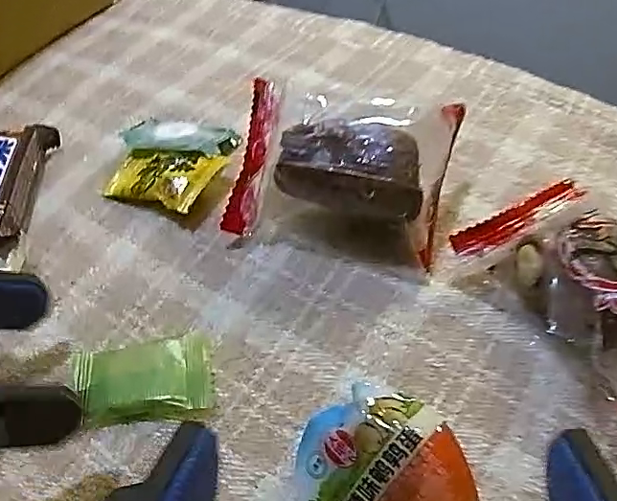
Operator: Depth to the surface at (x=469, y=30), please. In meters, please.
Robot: That's 0.670 m.
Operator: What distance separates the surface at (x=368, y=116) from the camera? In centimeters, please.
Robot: It's about 18.8 cm away.
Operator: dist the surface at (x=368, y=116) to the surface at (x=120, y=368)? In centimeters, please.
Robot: About 11.1 cm.
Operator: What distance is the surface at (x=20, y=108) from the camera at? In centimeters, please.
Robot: Depth: 27.4 cm.
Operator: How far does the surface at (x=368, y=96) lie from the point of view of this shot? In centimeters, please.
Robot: Maybe 24.3 cm.
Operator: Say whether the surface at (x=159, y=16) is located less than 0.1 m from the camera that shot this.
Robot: no
